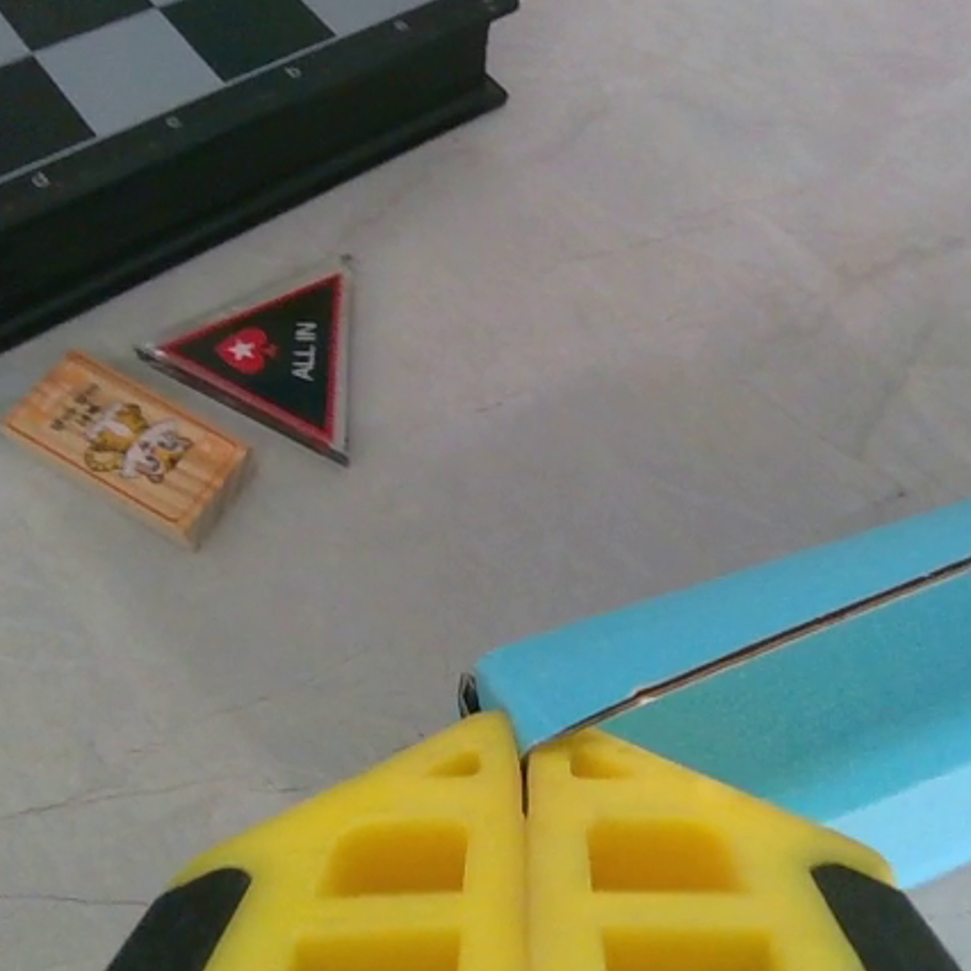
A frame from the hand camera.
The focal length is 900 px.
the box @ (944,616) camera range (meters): 0.099
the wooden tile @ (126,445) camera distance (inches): 9.2
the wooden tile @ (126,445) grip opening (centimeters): 2.9
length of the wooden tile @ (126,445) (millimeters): 61
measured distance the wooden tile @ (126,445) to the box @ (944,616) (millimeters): 202
